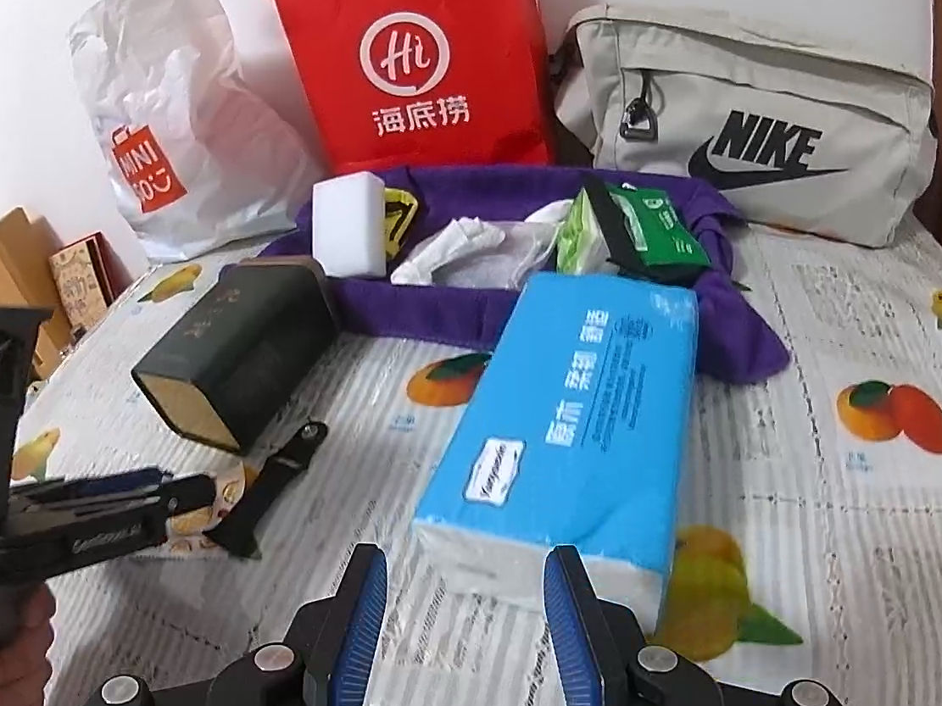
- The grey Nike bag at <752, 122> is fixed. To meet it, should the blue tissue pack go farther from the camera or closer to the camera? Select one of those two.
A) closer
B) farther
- B
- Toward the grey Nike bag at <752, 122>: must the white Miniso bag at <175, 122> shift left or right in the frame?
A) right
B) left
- A
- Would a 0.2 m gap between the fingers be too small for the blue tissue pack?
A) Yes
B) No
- B
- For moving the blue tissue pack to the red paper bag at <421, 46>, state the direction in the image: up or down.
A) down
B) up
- B
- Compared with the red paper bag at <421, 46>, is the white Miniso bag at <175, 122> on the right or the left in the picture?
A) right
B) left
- B
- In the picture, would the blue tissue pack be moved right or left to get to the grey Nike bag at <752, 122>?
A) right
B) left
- A
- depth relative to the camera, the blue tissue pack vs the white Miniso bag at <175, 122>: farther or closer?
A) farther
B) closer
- B
